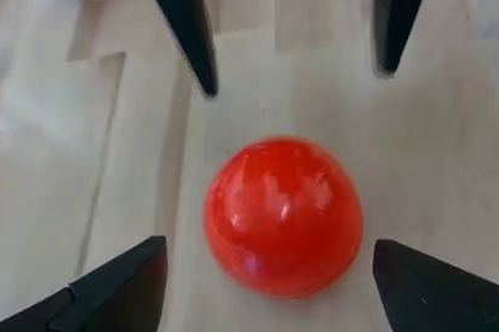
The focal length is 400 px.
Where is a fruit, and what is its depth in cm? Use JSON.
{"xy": [283, 217], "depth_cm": 12.0}
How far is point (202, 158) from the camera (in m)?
0.186
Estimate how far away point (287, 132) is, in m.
0.179
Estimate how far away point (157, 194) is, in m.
0.186
